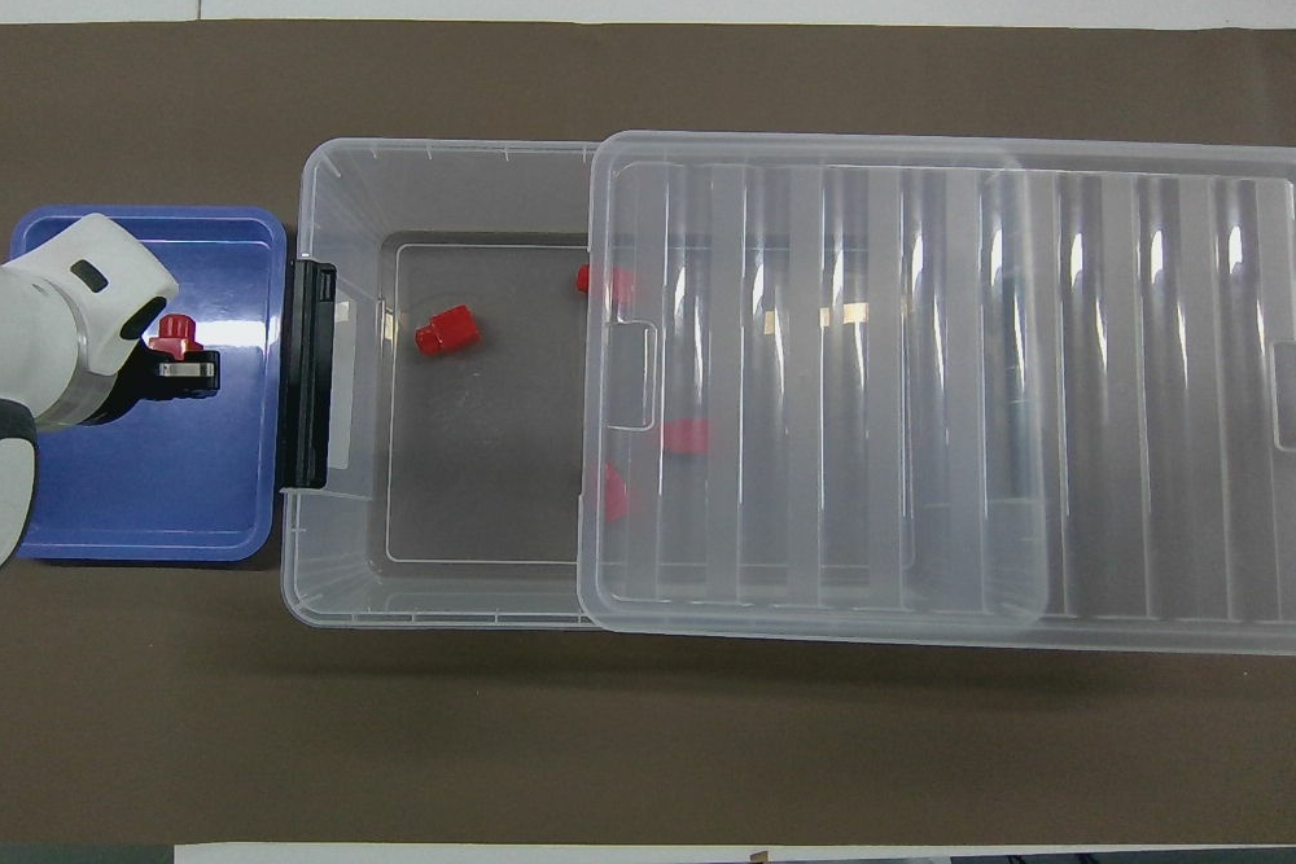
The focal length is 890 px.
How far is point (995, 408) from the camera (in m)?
0.681
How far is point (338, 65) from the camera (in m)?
0.893
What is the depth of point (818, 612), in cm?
65.7
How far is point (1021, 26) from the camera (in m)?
0.894
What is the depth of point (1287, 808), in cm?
81.1
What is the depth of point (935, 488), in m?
0.676
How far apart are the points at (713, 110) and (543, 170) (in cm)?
18.0
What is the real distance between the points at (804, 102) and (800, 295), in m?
0.299
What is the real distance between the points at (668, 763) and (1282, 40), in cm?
94.0
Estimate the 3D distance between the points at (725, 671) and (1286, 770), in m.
0.520
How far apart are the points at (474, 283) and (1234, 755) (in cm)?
83.4
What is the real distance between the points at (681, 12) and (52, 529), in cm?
79.7
